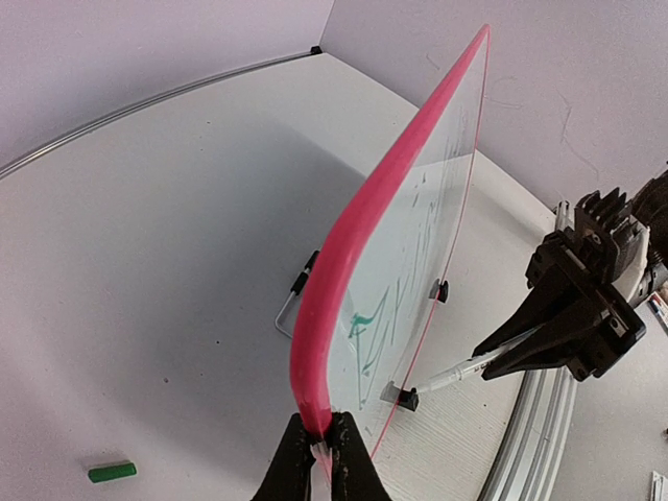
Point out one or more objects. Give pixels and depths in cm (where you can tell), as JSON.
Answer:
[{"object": "green marker cap", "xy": [112, 472], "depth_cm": 21.9}, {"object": "wire stand", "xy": [292, 303]}]

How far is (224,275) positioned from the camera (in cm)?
37.7

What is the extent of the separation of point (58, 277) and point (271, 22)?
66.5 centimetres

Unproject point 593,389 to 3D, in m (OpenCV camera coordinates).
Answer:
(0.424, 0.230, 0.418)

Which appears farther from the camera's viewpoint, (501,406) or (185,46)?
(185,46)

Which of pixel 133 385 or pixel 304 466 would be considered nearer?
pixel 304 466

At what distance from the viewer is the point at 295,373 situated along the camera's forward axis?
0.065 metres

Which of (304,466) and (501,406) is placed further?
(501,406)

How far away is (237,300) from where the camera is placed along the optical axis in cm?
36.4

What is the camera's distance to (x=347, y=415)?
0.288ft

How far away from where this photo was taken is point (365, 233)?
0.068 meters

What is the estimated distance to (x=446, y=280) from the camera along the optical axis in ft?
1.547

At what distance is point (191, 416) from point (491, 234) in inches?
20.84

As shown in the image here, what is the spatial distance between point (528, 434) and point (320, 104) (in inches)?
25.48

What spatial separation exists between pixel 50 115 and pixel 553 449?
84.3 cm

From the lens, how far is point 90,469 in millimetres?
217

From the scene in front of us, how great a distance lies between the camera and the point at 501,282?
0.506 m

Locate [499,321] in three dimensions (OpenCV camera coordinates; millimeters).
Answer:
(247, 110, 454)
